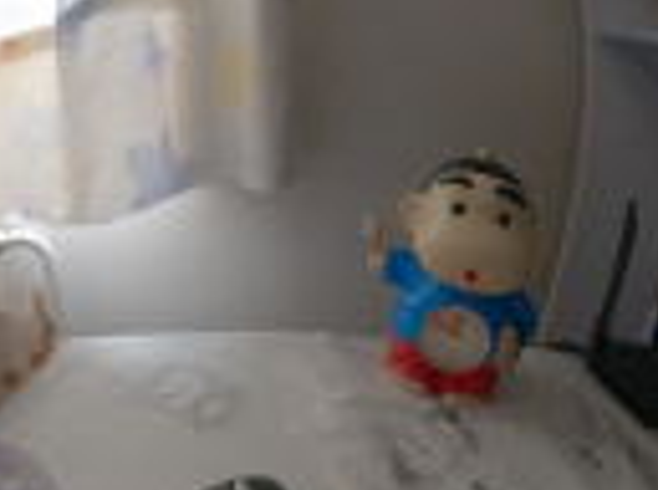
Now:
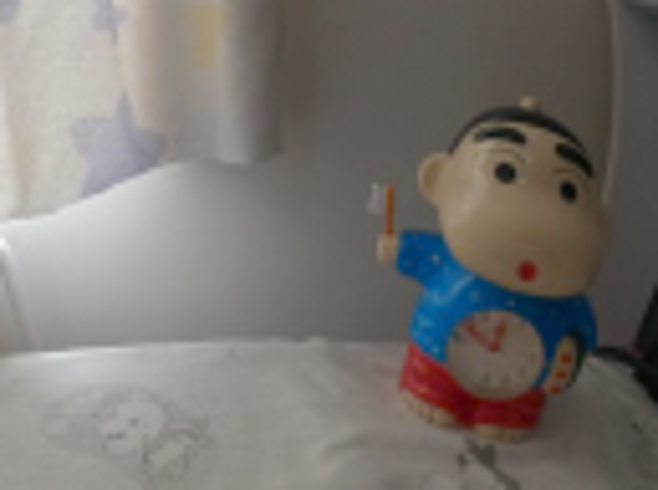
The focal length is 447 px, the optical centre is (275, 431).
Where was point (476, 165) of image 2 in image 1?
[440, 203]
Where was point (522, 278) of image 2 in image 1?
[468, 281]
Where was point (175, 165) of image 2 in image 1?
[204, 189]
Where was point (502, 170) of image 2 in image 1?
[456, 207]
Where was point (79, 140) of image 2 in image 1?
[130, 164]
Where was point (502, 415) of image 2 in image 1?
[463, 386]
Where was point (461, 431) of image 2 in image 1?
[432, 398]
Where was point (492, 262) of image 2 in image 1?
[449, 271]
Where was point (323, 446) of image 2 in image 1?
[328, 405]
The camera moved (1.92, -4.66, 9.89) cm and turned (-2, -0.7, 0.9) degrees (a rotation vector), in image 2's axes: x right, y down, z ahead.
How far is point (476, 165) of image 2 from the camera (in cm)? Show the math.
Same point in image 1: (440, 203)
Lens distortion: too large to triangulate
Depth by eye ~ 19.1 cm
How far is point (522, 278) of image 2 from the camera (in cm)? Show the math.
Same point in image 1: (468, 281)
Lens distortion: too large to triangulate
Depth by eye ~ 19.9 cm
